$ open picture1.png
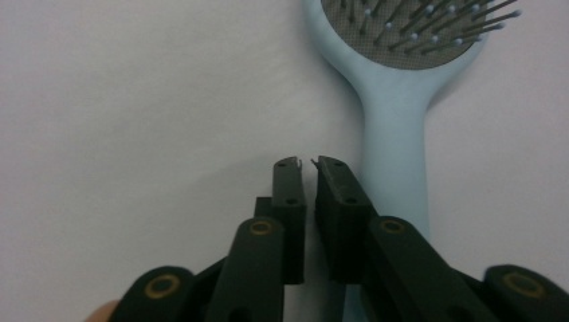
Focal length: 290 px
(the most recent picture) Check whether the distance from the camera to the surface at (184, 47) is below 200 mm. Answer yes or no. Yes
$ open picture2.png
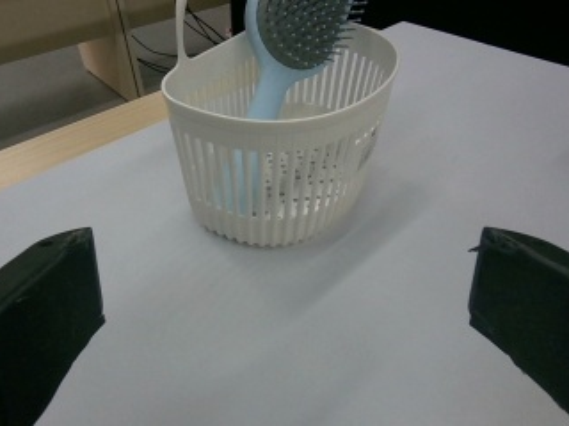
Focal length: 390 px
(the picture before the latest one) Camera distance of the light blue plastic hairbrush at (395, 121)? ~89 mm
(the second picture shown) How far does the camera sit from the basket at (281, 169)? ~209 mm
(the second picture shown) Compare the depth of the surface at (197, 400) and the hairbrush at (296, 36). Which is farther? The hairbrush at (296, 36)
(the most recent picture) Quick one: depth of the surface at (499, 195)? ~320 mm
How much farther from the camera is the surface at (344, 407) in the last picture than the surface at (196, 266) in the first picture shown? 83 mm
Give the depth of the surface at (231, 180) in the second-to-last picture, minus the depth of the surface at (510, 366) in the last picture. -101 mm
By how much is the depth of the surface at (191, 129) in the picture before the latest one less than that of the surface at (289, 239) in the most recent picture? 136 mm
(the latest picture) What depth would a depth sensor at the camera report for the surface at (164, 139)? ~356 mm
